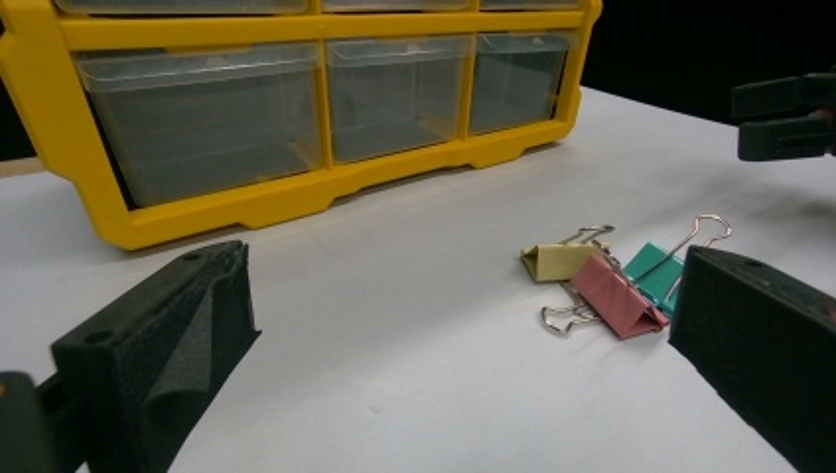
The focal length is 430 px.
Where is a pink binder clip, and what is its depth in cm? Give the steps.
Location: (627, 312)
Opposite edges: (598, 311), (629, 284)
Size in the image = sqrt((629 - 598)^2 + (311 - 284)^2) = 41 px
Real size ≈ 2.0 cm
Depth = focal length * real size / size in the image = 430 * 2.0 / 41 = 21.0 cm
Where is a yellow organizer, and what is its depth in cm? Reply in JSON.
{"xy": [357, 97], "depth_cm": 28.3}
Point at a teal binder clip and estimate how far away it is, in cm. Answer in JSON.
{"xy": [653, 269], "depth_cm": 22.6}
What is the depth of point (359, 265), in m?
0.245
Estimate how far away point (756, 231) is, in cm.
29.5
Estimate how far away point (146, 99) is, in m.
0.213
